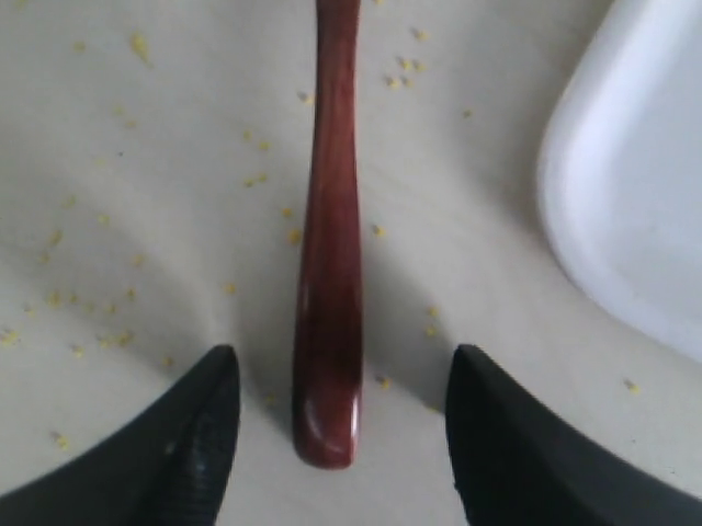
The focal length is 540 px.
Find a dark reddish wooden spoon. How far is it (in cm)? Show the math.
Location: (327, 364)
Edge pixels: (305, 234), (359, 234)
Span in the image = 359 − 305 = 54 px
Actual span ≈ 1.2 cm
Depth = focal length × actual span / span in the image = 540 × 1.2 / 54 = 12.0 cm
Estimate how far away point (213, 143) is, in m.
0.122
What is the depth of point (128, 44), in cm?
12.0
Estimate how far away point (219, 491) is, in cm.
10.2
